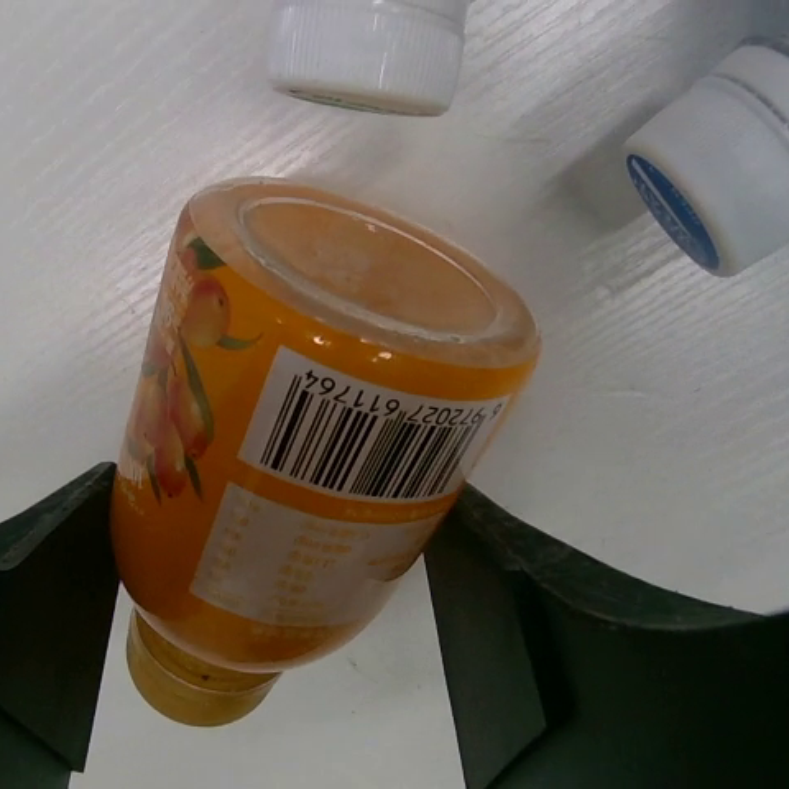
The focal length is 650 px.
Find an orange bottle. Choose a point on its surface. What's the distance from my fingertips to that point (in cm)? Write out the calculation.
Where the fingertips would meet: at (278, 474), depth ≈ 14.9 cm
Orange bottle: at (337, 362), depth ≈ 8.3 cm
Forward = object depth - fingertip depth = 8.3 - 14.9 = -6.6 cm
Right of the fingertips ≈ 1.0 cm
Down from the fingertips ≈ -2.2 cm
Distance = √(forward² + right² + down²) = √((-6.6)² + 1.0² + (-2.2)²) = 7.0 cm
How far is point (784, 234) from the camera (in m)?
0.10
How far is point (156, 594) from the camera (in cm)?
11.0
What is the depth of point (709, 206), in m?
0.10
